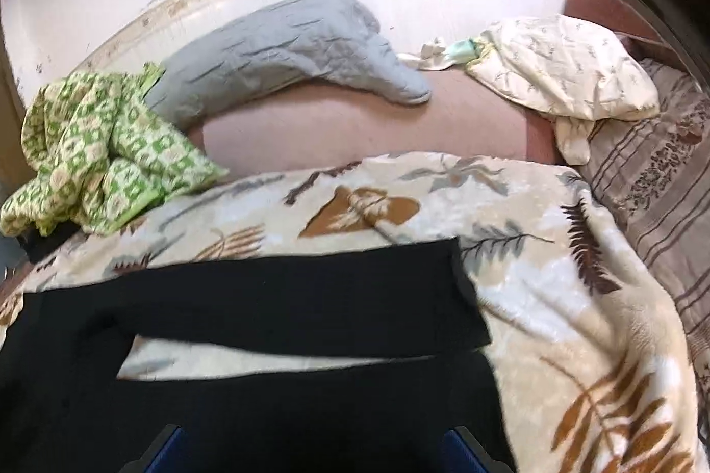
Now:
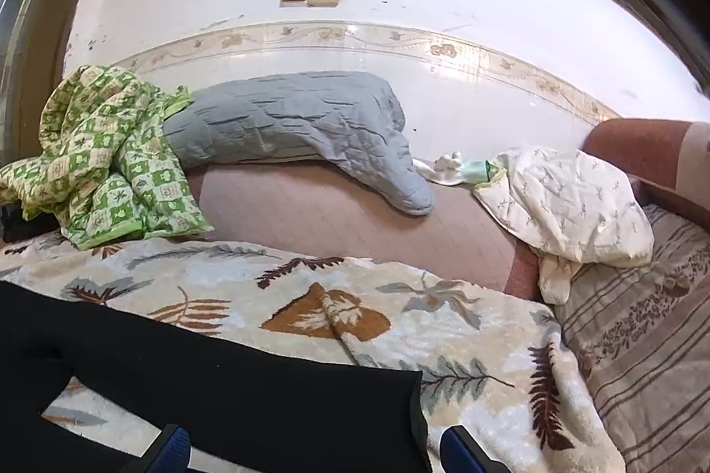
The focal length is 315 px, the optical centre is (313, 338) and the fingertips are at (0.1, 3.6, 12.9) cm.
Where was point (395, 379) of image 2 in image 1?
[434, 248]
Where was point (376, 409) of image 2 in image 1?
[421, 278]
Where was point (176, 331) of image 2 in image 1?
[219, 264]
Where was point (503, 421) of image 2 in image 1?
[548, 274]
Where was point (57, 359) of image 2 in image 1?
[112, 327]
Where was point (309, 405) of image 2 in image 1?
[358, 288]
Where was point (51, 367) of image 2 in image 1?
[110, 338]
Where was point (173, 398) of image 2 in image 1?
[229, 320]
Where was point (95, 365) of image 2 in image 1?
[151, 319]
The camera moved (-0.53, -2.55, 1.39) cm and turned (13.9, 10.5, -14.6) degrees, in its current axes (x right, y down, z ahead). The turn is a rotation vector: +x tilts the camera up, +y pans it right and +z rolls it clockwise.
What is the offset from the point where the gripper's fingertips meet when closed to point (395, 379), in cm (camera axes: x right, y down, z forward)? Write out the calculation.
Same point in image 1: (434, 248)
Lens distortion: too large to triangulate
Estimated depth ≈ 25.4 cm
Right of the camera ≈ 6.8 cm
Down from the camera ≈ 3.4 cm
Offset = (right, down, depth) - fingertips = (6.8, 3.4, 25.4) - (0.1, 3.6, 12.9) = (6.7, -0.2, 12.5) cm
Between the fingers? no
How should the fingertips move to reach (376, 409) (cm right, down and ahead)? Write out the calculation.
Same point in image 1: (421, 278)
Lens distortion: too large to triangulate
Estimated depth ≈ 22.8 cm
Right of the camera ≈ 4.7 cm
Down from the camera ≈ 5.3 cm
Offset = (right, down, depth) - fingertips = (4.7, 5.3, 22.8) - (0.1, 3.6, 12.9) = (4.6, 1.7, 9.9) cm
Between the fingers? no
